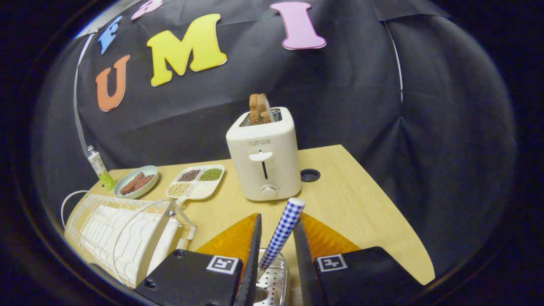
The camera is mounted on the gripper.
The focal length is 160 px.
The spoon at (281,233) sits 11.3 centimeters from the camera.
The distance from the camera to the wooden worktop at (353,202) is 26.6 centimeters.
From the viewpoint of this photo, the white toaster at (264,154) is 24.6 centimeters away.
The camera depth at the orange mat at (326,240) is 9.1 centimeters.
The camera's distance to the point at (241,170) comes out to 27.5 centimeters.
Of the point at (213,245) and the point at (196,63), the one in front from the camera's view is the point at (213,245).
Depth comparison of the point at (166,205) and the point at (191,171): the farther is the point at (191,171).
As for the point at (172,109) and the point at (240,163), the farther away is the point at (172,109).
